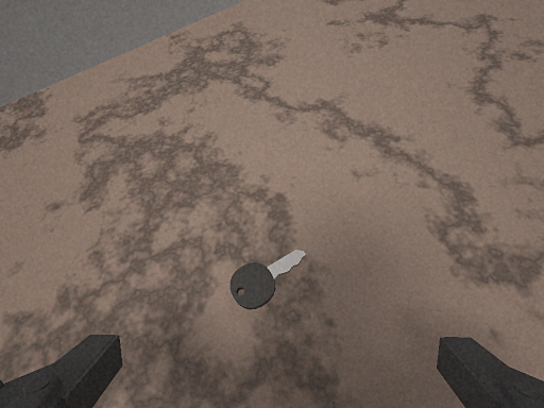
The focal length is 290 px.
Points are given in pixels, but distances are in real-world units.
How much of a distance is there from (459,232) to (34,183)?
0.888 ft

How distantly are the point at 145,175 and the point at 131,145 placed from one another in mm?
35

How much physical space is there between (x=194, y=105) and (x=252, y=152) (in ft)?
0.236

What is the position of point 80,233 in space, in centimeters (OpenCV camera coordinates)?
(-11.7, 1.8, 17.6)

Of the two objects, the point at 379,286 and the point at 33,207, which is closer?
the point at 379,286

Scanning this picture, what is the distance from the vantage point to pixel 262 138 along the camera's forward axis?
20.3 cm

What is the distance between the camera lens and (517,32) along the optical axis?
0.785 ft

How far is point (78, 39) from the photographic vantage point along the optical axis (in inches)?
78.79

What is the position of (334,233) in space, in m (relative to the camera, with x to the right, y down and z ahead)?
(0.034, 0.016, 0.160)

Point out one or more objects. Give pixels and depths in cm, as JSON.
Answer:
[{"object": "key", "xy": [260, 279], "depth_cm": 14.6}]

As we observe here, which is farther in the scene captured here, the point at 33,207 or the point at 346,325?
the point at 33,207

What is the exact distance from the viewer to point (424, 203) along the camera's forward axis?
0.164 m

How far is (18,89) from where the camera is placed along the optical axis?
1741 mm

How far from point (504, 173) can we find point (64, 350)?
9.99 inches

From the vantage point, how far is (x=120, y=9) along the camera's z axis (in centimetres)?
219.4

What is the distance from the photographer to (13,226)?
184 mm

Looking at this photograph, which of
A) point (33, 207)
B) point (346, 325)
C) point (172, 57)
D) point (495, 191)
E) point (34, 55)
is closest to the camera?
point (346, 325)

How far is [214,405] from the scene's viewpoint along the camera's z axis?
0.403 ft
